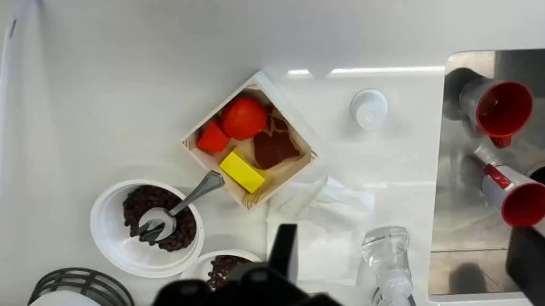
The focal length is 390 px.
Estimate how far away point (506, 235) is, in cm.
82.9
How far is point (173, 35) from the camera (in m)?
0.510
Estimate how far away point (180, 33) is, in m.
0.510
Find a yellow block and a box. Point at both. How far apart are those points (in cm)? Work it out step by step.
Yellow block: pixel (237, 169), depth ≈ 54.9 cm
Box: pixel (257, 86), depth ≈ 47.8 cm
Offset across the image ≈ 10.4 cm
Depth offset = 54.9 - 47.8 = 7.1 cm
Distance = √(offset across the image² + depth offset²) = √(10.4² + 7.1²) = 12.6 cm
